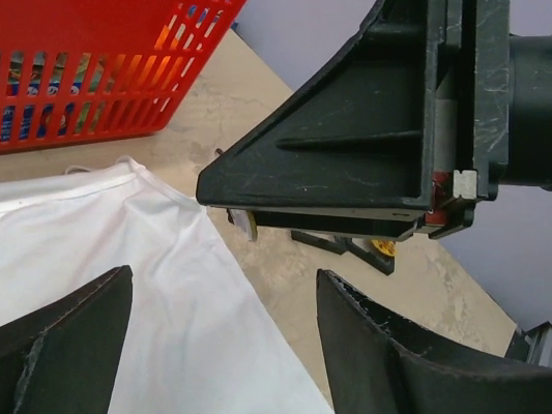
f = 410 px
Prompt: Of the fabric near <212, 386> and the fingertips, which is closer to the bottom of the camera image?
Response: the fabric near <212, 386>

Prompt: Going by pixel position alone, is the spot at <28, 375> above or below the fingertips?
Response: below

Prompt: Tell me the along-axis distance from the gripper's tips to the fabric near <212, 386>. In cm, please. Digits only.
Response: 2.2

